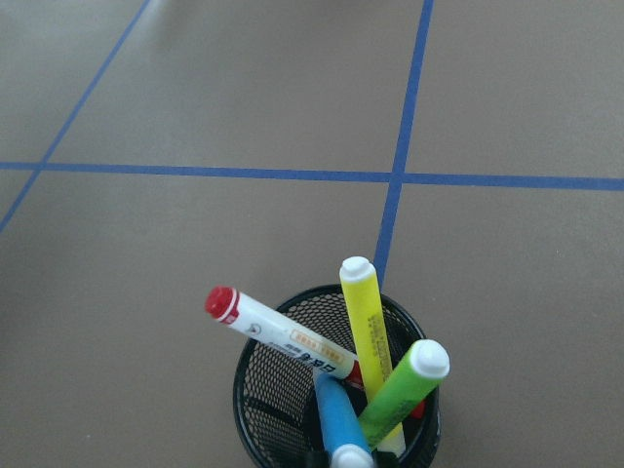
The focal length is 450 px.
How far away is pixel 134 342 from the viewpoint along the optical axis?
0.348m

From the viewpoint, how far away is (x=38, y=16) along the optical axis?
0.714 meters

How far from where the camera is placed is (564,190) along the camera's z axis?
12.20 inches

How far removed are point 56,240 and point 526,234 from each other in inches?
16.23

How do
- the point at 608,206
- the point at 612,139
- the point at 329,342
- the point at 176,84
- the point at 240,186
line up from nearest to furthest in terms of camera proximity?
the point at 329,342 < the point at 608,206 < the point at 612,139 < the point at 240,186 < the point at 176,84

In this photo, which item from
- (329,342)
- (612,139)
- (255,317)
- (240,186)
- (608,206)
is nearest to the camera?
(255,317)

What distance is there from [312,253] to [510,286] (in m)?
0.139

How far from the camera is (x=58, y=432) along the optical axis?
32.8 centimetres

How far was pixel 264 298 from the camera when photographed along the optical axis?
0.334m

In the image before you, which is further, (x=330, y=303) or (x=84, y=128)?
(x=84, y=128)

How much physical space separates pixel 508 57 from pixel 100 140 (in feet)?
1.375

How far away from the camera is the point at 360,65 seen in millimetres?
436

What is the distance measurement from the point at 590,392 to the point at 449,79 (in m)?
0.268

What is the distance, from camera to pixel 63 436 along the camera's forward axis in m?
0.324

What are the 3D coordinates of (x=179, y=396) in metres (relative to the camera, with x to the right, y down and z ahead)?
(-0.092, 0.115, 0.314)

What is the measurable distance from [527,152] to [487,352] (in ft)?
0.509

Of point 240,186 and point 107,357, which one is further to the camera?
point 240,186

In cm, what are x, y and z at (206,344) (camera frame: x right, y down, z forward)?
(-7.7, 8.2, 32.9)

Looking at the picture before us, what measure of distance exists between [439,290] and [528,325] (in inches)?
2.24

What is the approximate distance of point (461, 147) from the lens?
35.2 centimetres

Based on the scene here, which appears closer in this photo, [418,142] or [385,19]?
[418,142]

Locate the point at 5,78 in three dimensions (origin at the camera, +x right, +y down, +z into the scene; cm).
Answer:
(-43.8, -22.0, 63.8)

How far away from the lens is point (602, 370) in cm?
24.9
